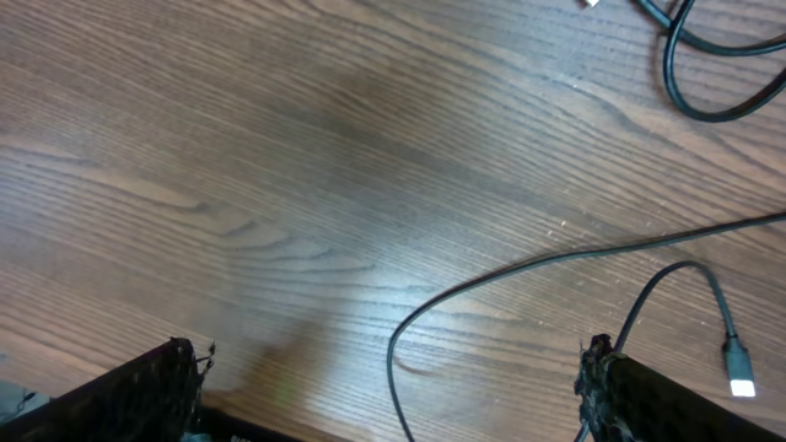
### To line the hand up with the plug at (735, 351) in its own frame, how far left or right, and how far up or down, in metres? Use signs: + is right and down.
(0.242, 0.134)

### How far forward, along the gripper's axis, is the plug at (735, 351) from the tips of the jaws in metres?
0.141

